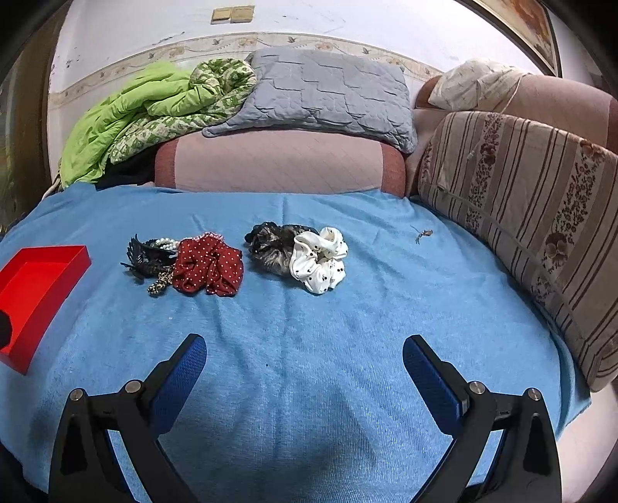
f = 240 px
- direct distance the surface at column 496, row 202–the surface at column 244, row 236 (mm): 526
- distance between the surface at column 226, row 266 and the surface at column 414, row 322 (mm): 231
- the surface at column 386, row 250 / the surface at column 245, row 462 distance (mm): 366
